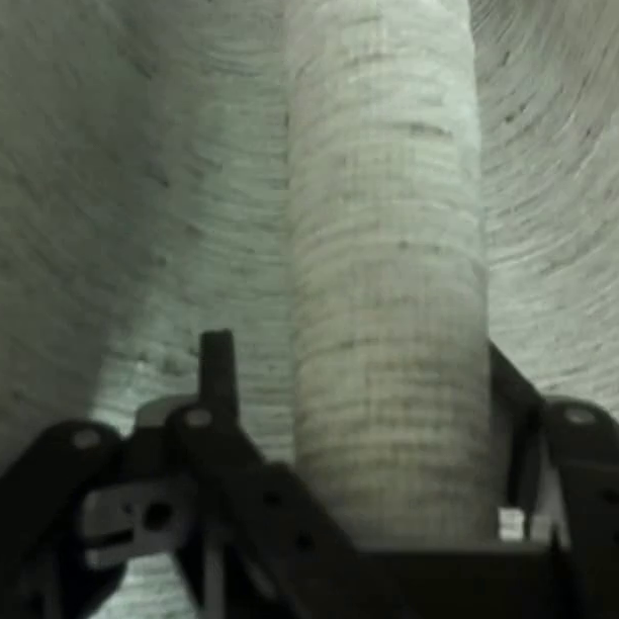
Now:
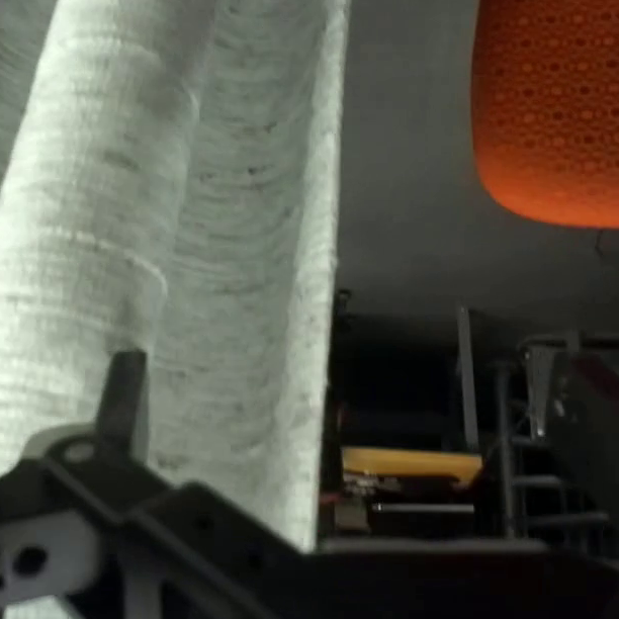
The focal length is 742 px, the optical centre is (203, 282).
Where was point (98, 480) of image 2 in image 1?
on the gripper
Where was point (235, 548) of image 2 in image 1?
on the gripper
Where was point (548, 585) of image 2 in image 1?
on the gripper
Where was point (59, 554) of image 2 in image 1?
on the gripper
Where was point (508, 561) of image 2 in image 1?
on the gripper
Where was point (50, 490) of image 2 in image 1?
on the gripper
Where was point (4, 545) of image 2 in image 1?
on the gripper
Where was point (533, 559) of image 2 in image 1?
on the gripper
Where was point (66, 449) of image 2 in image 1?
on the gripper
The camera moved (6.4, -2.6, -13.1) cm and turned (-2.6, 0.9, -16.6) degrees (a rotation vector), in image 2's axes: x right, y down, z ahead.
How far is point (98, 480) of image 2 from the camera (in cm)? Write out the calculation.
Match in image 1: it moves with the camera, so can't triangulate
Depth ~ 10.8 cm
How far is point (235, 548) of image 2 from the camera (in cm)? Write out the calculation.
Match in image 1: it moves with the camera, so can't triangulate
Depth ~ 8.7 cm
